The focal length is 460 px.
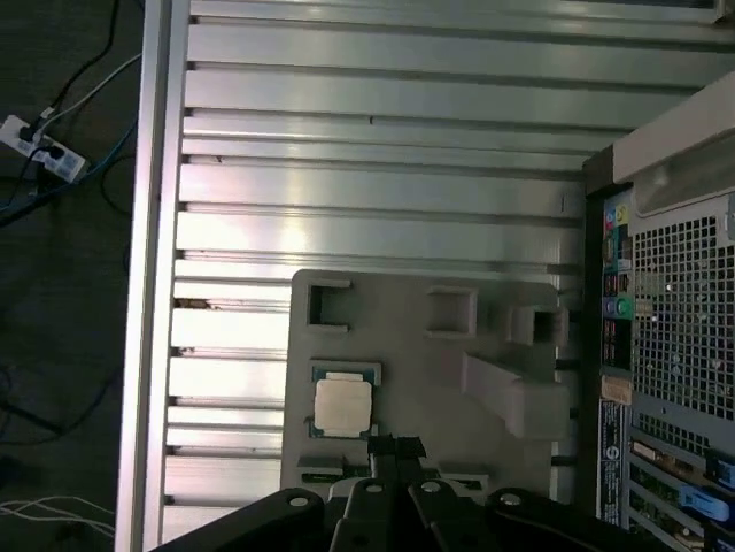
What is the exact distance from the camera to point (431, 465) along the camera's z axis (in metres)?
0.36

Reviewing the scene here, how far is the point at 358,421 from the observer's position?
348 mm

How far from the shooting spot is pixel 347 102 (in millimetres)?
378

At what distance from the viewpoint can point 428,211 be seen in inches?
14.83

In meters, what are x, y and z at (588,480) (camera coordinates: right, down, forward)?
(0.176, 0.158, 0.358)

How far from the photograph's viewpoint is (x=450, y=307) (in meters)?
0.37

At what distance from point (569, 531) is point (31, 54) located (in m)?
1.57

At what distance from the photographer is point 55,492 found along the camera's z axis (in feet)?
3.77

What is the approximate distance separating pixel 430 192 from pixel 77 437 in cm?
120.3

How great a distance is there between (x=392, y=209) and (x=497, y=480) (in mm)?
235

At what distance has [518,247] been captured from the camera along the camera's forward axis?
1.239ft

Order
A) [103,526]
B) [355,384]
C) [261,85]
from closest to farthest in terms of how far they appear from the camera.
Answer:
[355,384], [261,85], [103,526]

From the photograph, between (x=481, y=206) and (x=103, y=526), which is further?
(x=103, y=526)

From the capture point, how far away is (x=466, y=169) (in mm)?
380

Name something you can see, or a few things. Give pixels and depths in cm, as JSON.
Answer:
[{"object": "cpu", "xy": [342, 405], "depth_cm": 34.7}, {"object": "grey tray", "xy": [391, 334], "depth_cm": 36.5}]

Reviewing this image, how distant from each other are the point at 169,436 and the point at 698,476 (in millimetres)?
364

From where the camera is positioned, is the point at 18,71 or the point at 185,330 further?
the point at 18,71

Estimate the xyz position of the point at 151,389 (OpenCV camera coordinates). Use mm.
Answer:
(-175, 87, 365)
